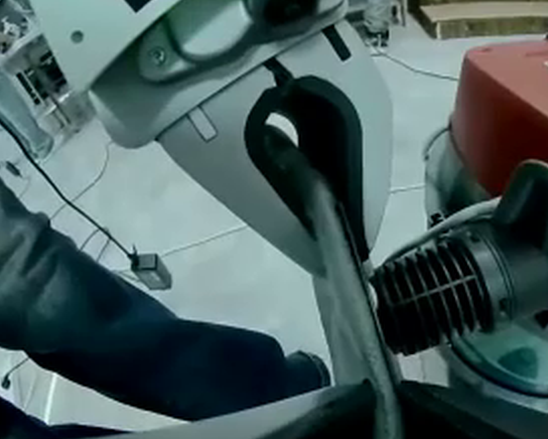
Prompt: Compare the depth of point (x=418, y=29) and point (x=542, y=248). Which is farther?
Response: Probably point (x=418, y=29).

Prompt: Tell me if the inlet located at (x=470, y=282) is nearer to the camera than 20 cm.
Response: Yes

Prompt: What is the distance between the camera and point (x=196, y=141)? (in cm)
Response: It's 11.9 cm away.

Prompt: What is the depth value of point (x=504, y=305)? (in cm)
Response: About 10.5 cm from the camera.

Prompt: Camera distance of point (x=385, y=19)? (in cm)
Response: 121.2 cm from the camera.

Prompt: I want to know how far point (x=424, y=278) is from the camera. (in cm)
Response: That's 12.7 cm.

